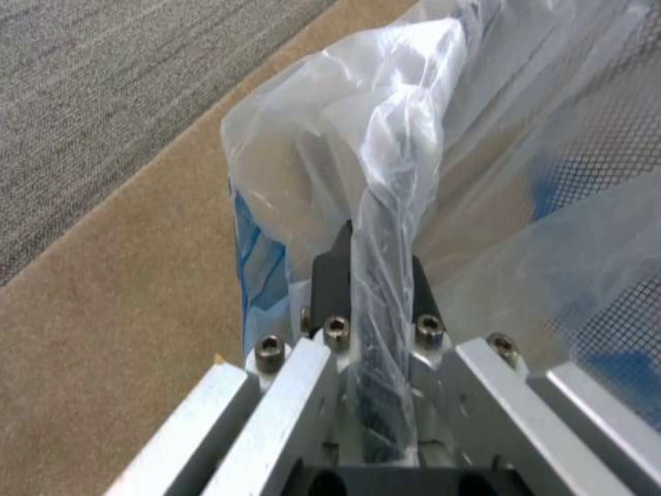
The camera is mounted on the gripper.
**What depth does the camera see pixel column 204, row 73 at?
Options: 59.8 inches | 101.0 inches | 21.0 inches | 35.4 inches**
21.0 inches

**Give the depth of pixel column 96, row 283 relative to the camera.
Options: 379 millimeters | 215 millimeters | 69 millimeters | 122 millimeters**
379 millimeters

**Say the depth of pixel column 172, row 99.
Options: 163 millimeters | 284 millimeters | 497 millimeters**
497 millimeters

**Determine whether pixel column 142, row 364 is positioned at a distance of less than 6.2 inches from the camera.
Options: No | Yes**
No

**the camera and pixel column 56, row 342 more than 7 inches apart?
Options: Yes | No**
Yes

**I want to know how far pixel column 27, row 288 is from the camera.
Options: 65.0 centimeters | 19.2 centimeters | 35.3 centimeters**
35.3 centimeters

